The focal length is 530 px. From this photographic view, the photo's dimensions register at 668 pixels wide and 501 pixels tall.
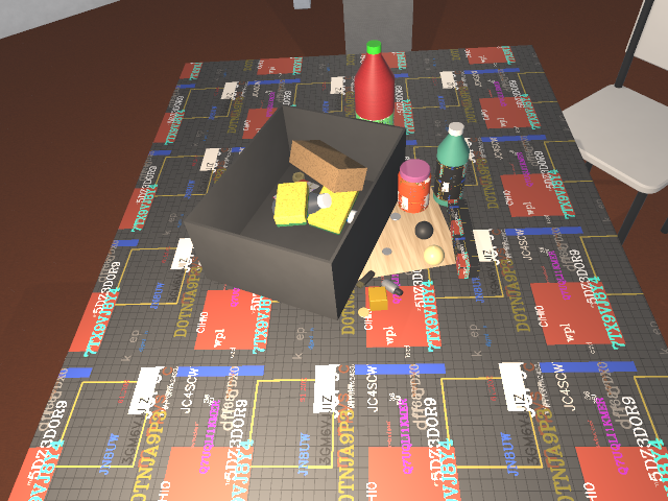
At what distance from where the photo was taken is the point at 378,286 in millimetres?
1065

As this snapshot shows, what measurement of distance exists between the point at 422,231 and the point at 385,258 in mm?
95

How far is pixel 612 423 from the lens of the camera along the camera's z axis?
0.85m

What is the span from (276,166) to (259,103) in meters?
0.36

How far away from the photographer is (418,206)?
3.834 feet

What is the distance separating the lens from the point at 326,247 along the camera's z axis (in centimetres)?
113.8

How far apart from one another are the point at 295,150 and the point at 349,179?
0.522 ft

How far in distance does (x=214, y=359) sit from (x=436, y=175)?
0.60 meters

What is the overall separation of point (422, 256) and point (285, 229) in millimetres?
308

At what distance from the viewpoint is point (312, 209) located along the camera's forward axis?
1.08m

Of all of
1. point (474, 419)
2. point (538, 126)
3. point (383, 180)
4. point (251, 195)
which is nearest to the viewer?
point (474, 419)

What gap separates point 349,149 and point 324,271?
0.42m

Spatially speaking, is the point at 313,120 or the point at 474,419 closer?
the point at 474,419

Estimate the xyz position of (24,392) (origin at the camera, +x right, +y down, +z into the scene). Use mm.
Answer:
(-1049, 483, 1796)

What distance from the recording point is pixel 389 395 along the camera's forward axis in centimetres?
90.9

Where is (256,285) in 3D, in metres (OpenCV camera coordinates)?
(-0.153, 0.069, 1.046)

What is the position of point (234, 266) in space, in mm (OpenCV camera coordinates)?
(-193, 31, 1027)

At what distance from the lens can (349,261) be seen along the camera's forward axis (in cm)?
98.3

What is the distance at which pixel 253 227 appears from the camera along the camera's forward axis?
1.20 meters

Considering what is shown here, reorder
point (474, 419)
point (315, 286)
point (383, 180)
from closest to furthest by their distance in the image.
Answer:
point (474, 419)
point (315, 286)
point (383, 180)

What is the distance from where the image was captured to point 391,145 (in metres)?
1.17

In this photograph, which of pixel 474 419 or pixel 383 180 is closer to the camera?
pixel 474 419

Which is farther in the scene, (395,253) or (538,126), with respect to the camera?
(538,126)
